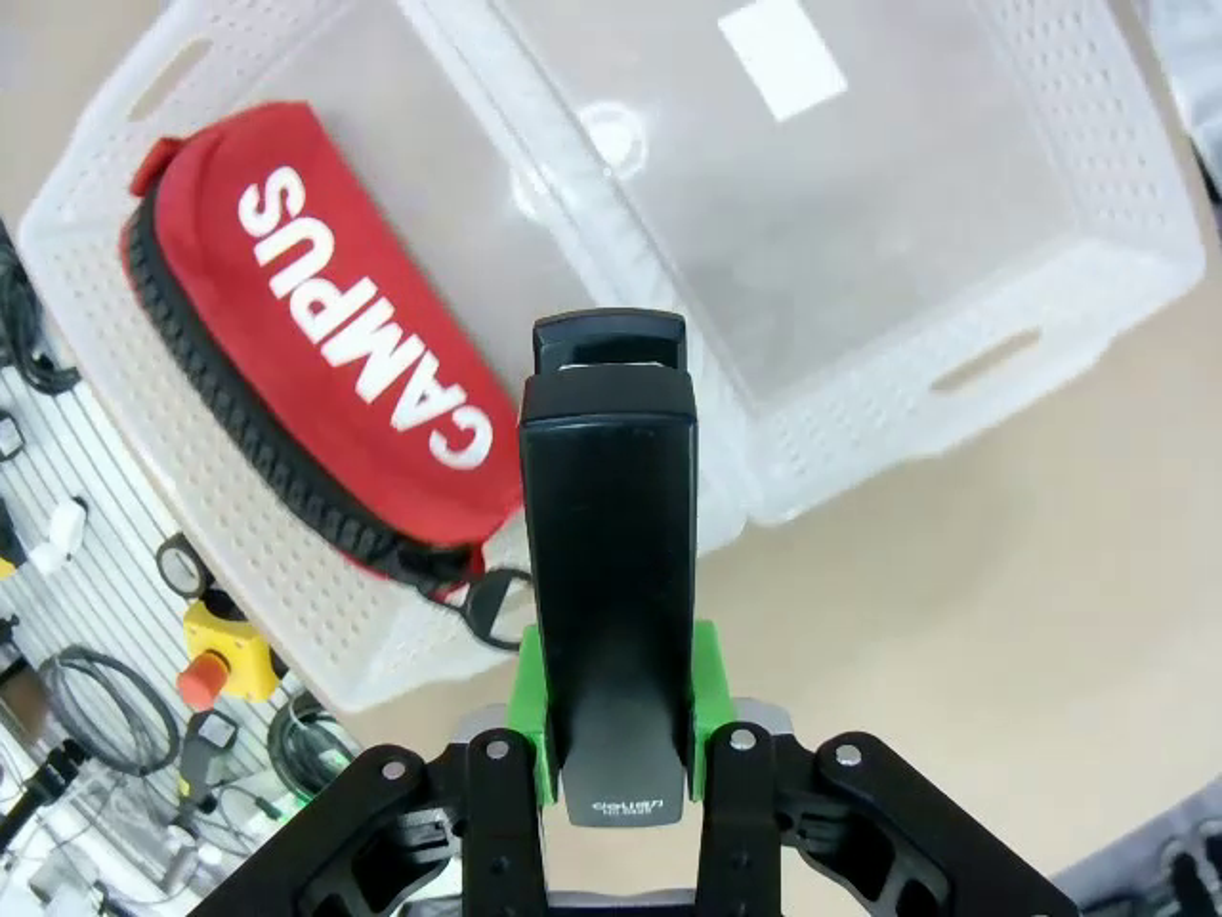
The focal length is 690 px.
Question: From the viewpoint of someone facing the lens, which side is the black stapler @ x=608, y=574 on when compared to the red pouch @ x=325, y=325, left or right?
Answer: left

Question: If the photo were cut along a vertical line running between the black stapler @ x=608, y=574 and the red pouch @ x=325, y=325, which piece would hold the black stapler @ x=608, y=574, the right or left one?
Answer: right

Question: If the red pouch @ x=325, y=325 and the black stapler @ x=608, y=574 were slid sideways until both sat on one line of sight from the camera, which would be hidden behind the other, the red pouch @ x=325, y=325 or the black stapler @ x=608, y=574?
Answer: the red pouch

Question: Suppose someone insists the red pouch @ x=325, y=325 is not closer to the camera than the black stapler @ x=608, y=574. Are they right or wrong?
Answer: right

